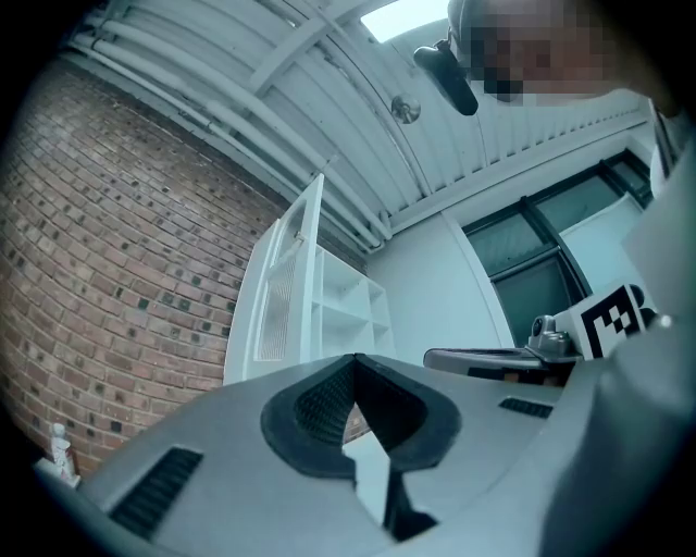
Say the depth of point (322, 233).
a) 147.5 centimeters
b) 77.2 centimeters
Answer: a
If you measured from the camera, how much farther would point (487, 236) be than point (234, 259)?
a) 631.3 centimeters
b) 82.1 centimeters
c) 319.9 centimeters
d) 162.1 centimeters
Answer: b
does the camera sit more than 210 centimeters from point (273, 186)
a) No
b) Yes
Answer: a
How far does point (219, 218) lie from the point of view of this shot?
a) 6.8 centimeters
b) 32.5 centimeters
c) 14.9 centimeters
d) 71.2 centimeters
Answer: d
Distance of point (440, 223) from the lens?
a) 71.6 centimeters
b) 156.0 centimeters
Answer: b
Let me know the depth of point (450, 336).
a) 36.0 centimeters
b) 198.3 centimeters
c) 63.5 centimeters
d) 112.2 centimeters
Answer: d
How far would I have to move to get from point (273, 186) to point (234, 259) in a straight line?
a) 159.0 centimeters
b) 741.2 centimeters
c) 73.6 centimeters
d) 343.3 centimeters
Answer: c
